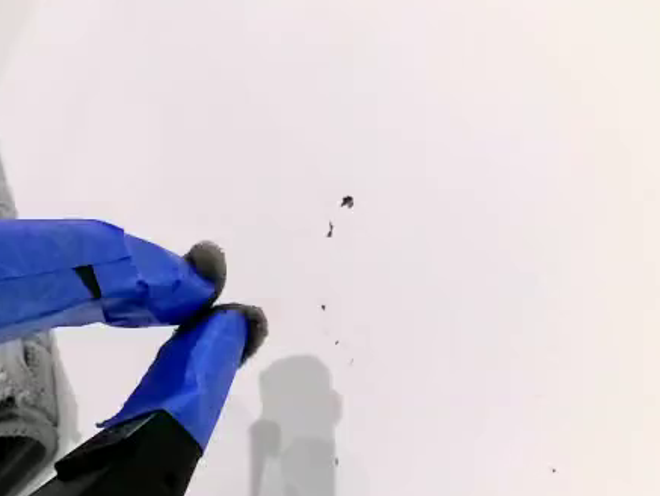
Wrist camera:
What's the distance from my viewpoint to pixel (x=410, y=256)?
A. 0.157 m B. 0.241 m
A
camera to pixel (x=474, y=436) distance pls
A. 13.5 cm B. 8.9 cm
A
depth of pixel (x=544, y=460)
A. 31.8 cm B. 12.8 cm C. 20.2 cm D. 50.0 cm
B
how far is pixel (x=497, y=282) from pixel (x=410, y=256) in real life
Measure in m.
0.021 m
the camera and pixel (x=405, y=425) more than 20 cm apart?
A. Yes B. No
B
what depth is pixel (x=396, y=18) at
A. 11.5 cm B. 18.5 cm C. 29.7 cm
B
